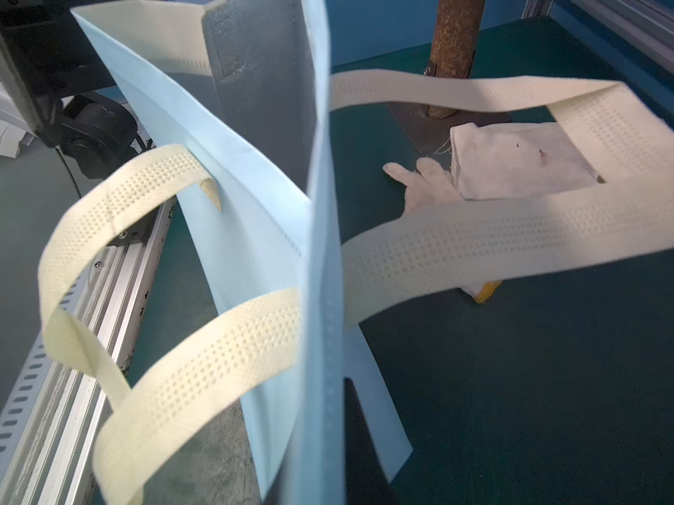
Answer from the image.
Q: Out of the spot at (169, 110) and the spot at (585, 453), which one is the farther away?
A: the spot at (585, 453)
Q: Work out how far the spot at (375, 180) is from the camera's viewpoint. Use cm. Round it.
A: roughly 42 cm
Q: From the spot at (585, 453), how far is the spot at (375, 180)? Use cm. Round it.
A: roughly 33 cm
